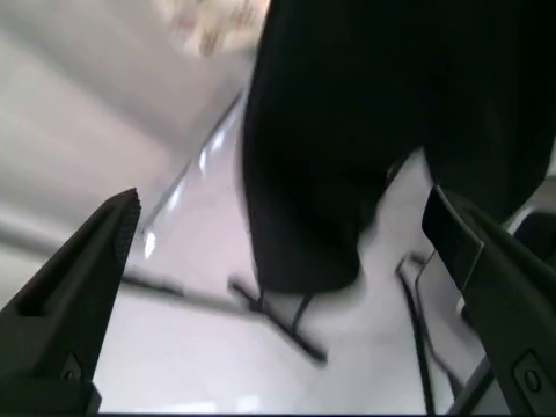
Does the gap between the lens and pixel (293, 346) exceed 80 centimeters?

Yes.

